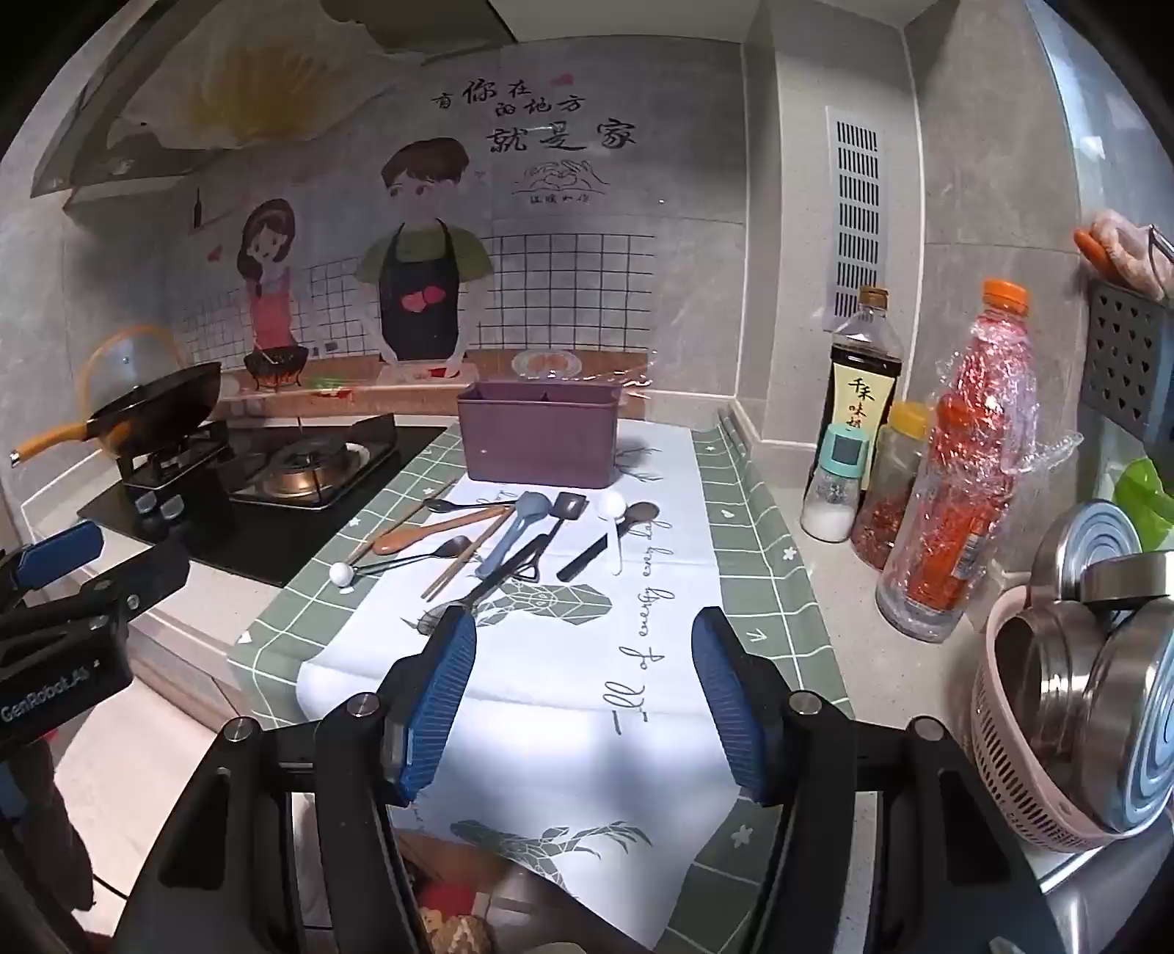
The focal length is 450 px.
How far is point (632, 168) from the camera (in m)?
0.550
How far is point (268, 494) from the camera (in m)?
0.490
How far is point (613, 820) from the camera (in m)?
0.205
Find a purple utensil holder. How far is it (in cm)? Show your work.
Location: (523, 432)
Opposite edges: (460, 427), (616, 437)
Size in pixels = √((616 - 460)² + (437 - 427)²) = 156 px
Real size ≈ 18.2 cm
Depth = focal length · real size / size in pixels = 450 · 18.2 / 156 = 52.5 cm
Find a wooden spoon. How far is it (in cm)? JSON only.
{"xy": [401, 538], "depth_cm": 42.5}
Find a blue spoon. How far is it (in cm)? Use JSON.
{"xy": [532, 505], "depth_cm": 46.8}
